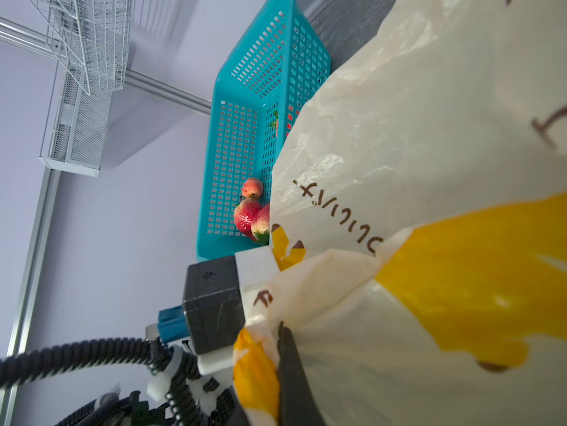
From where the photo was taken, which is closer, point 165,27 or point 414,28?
point 414,28

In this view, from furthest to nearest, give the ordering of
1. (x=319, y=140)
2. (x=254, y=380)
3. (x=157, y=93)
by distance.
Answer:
(x=157, y=93) → (x=319, y=140) → (x=254, y=380)

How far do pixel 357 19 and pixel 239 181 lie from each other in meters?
0.311

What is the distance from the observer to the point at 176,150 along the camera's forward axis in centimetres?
75.2

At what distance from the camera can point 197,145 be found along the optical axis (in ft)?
2.583

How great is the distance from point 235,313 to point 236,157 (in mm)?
414

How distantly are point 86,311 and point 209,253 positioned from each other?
1.521ft

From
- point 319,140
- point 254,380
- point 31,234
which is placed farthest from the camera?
point 31,234

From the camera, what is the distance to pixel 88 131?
1.660 ft

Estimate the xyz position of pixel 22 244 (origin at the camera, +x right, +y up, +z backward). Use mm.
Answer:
(-620, -69, -547)

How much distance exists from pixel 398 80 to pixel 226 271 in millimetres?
134

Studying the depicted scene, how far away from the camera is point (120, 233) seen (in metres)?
0.663

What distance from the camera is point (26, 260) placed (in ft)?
1.777

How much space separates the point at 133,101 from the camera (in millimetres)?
684

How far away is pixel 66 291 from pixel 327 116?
0.769m

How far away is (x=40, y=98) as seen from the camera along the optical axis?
1.856 ft

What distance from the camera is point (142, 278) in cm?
69.3

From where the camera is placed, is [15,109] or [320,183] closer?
[320,183]

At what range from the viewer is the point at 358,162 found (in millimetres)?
153

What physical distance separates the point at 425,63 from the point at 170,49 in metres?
0.645

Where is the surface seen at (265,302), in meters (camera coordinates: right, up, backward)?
(-0.007, -0.032, -0.092)

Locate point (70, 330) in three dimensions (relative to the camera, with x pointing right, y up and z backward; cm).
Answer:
(-54.6, -28.0, -60.1)

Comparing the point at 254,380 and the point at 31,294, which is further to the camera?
the point at 31,294
